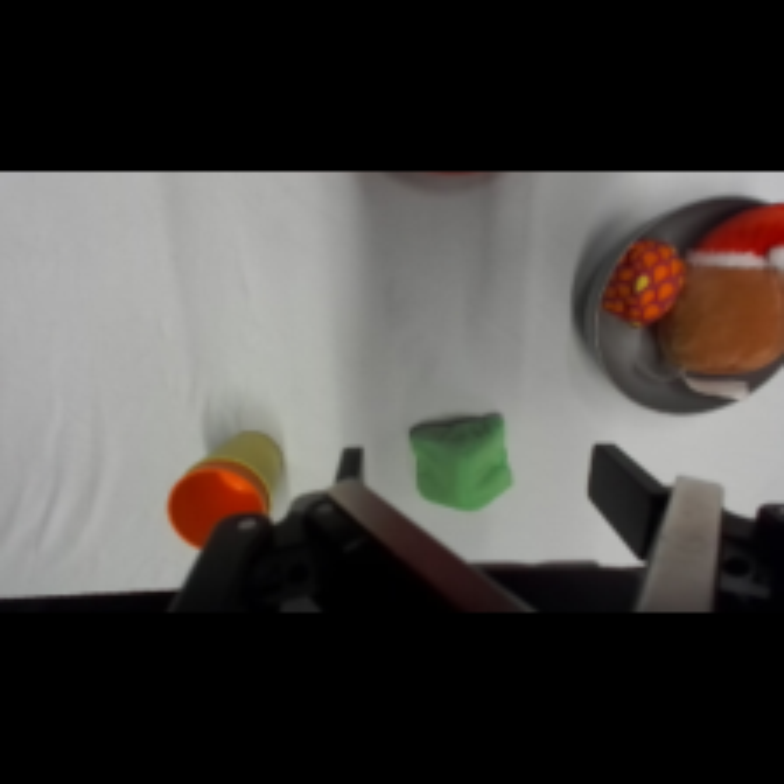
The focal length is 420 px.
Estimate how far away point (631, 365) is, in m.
0.404
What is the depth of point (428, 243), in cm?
37.8
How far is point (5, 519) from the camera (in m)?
0.452
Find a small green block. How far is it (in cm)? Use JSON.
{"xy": [460, 460], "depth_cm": 40.0}
